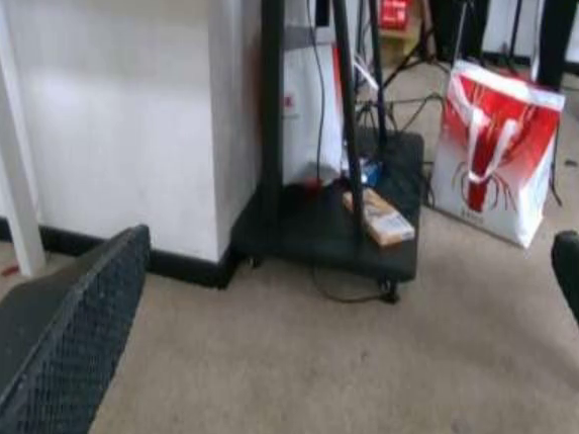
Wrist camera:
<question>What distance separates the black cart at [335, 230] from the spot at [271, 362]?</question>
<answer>313 mm</answer>
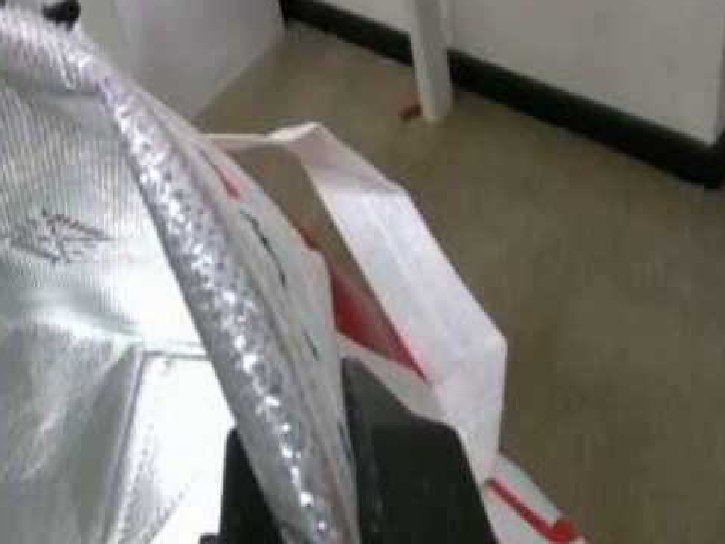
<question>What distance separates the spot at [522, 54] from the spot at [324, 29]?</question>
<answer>483 mm</answer>
